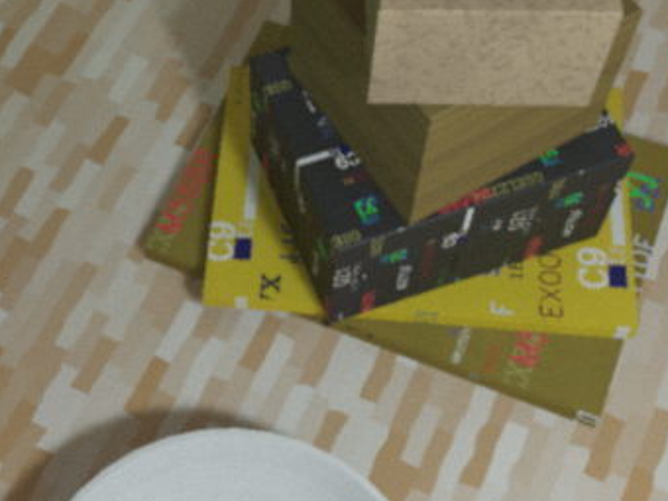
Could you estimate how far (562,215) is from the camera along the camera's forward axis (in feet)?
1.776

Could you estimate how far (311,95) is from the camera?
20.51 inches

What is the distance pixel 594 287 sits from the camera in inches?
22.22

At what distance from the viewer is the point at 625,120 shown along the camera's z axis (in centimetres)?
63.5

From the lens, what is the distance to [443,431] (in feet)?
1.803

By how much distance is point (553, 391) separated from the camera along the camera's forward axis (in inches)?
21.63

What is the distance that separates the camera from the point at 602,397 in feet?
1.802
